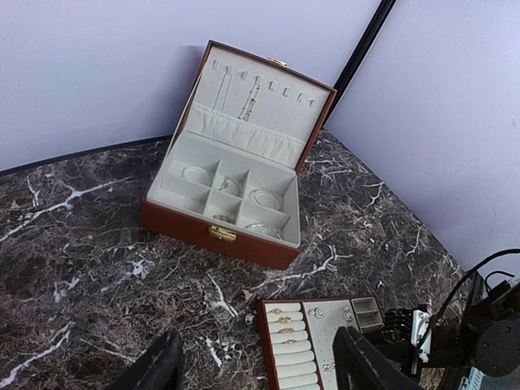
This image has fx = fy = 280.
1. what's the side-to-side gap from the fingers to the red-brown jewelry box at column 223, row 194
No need to be exact. Spell it out.
Left two inches
2. What's the camera's distance to the red-brown jewelry box at column 223, row 194? No need to be exact. Spell it out.
Seventeen inches
